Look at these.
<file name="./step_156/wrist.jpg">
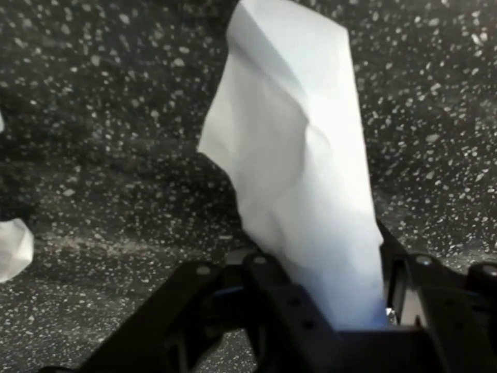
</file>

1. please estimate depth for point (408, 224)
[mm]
That's 181 millimeters.
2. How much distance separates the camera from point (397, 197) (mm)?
About 170 millimeters from the camera.
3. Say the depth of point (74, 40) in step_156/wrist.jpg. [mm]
Estimated at 126 millimeters.
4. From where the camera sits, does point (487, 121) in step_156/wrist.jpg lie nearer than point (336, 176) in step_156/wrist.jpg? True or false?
false
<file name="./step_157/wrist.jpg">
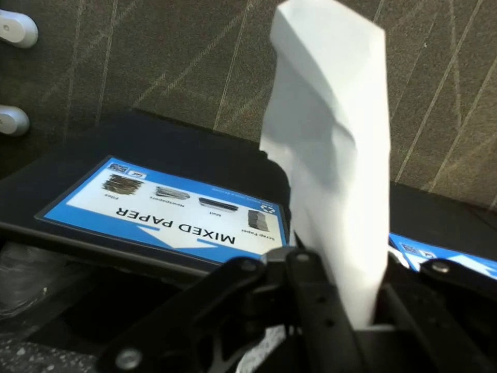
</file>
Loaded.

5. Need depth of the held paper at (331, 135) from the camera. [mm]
Somewhere near 119 millimeters.
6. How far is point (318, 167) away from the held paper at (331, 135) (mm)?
Looks like 12 millimeters.
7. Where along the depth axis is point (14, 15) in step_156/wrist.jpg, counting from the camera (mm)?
Somewhere near 121 millimeters.
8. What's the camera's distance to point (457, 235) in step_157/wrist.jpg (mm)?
760 millimeters from the camera.
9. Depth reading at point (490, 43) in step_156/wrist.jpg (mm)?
Roughly 125 millimeters.
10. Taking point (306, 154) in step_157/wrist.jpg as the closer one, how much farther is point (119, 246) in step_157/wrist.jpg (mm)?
My estimate is 259 millimeters.
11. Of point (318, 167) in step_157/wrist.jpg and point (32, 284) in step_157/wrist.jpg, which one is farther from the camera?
My answer is point (32, 284) in step_157/wrist.jpg.
